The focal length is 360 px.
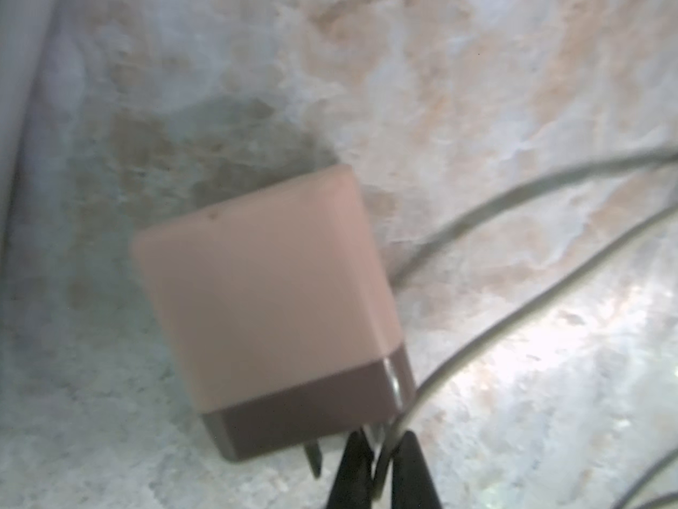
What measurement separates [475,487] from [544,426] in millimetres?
28

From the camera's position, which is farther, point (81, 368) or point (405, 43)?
point (81, 368)

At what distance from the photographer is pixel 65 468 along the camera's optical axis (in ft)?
0.362

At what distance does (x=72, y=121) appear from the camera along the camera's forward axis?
84mm

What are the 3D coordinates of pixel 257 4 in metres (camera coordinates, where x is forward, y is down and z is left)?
(0.075, -0.048, 0.016)

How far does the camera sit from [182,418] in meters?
0.104

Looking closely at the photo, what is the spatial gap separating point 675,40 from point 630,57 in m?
0.010

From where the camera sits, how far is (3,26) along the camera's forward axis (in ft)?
0.257

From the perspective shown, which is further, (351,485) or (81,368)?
(81,368)

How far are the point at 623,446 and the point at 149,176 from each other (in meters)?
0.151

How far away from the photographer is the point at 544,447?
106 millimetres

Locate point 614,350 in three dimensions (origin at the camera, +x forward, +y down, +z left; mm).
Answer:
(95, 25, -78)

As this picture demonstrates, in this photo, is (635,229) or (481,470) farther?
(481,470)

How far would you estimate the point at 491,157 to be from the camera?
8.1 cm

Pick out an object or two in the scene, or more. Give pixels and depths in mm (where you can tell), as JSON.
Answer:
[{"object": "pink charger cube", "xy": [266, 294]}, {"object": "marble bench", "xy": [597, 54], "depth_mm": 74}, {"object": "thin white cable", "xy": [484, 345]}]

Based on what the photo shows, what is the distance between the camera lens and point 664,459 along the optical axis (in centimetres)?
10.6

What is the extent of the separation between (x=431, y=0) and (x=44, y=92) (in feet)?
0.272

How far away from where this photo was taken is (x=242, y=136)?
0.083 m
